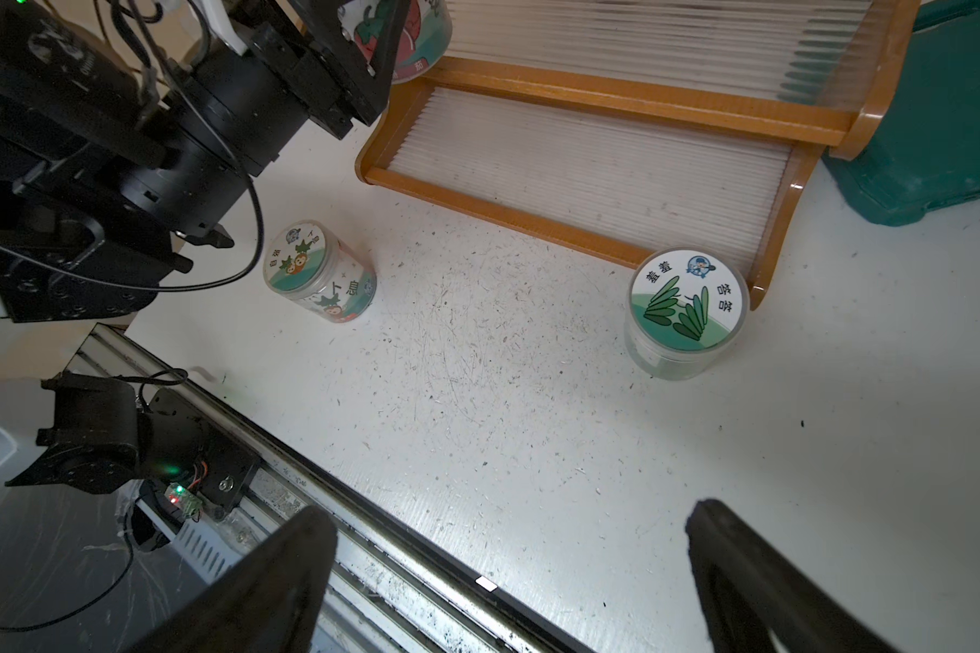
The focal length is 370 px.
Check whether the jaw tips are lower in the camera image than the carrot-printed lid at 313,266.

Yes.

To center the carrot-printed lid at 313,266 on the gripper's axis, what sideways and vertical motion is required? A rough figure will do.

20 cm left; 4 cm down.

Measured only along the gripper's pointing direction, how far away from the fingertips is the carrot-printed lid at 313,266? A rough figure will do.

About 30 cm.

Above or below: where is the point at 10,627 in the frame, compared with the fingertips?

Below.

